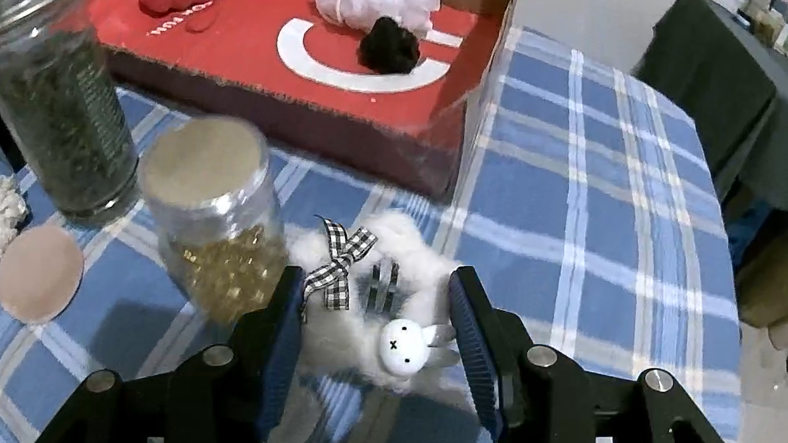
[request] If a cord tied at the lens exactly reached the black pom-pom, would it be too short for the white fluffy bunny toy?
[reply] no
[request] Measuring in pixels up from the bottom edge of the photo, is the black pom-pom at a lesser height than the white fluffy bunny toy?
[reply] no
